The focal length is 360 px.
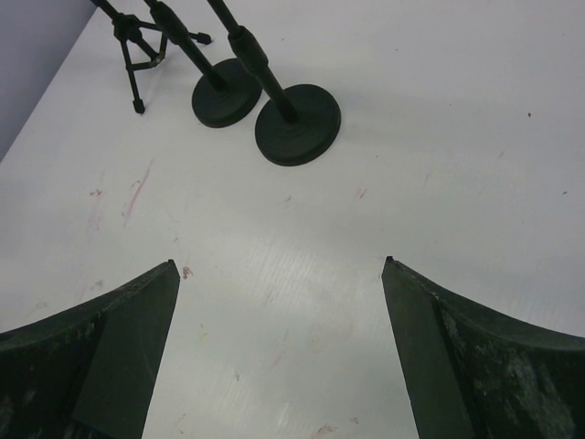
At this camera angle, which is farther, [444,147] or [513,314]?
[444,147]

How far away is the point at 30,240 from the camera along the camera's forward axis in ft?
1.876

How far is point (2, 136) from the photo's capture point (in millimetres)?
718

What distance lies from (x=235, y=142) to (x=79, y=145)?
1.054 feet

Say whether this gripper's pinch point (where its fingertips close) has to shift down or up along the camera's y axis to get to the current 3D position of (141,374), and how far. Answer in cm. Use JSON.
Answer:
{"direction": "down", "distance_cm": 2.8}

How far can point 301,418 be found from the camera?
330mm

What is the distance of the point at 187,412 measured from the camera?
37.3 cm

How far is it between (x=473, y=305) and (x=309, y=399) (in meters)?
0.280

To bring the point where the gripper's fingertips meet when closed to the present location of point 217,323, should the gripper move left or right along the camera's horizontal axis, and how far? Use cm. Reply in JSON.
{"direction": "left", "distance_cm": 8.0}

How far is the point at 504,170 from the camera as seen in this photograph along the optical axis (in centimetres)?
33.8

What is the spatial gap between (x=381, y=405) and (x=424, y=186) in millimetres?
210

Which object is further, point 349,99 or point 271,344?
point 349,99

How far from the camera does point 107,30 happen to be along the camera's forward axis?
710 millimetres

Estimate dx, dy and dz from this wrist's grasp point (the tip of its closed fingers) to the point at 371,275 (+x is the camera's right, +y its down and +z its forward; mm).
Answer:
(81, 33, 202)

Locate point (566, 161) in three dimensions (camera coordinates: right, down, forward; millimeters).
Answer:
(245, -54, 320)

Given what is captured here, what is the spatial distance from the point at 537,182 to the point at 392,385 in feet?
0.738

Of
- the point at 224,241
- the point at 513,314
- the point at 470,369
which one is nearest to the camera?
the point at 470,369

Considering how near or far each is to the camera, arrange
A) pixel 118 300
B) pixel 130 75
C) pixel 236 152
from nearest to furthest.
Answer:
pixel 118 300 → pixel 236 152 → pixel 130 75

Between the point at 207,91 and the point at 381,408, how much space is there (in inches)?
17.61

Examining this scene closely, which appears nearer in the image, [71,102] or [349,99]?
[349,99]

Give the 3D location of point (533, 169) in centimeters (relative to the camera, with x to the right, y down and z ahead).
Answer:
(22.0, -4.8, 32.8)

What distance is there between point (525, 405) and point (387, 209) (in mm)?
315

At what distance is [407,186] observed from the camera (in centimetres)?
36.8

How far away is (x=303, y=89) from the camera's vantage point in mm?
442

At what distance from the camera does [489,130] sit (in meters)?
0.356

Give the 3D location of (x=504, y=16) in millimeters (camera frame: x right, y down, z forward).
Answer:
(232, -228, 393)

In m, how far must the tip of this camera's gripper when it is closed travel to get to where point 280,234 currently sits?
0.255
